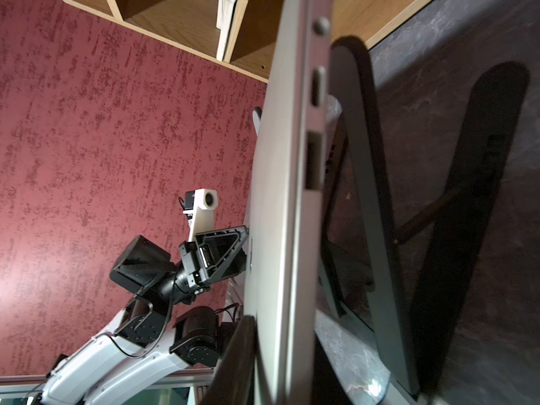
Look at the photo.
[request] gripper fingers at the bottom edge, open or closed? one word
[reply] open
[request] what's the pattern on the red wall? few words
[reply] mottled, with darker red streaks
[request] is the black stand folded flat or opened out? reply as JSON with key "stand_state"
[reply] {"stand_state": "opened out"}
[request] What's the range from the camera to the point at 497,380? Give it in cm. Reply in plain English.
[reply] 13.1 cm.
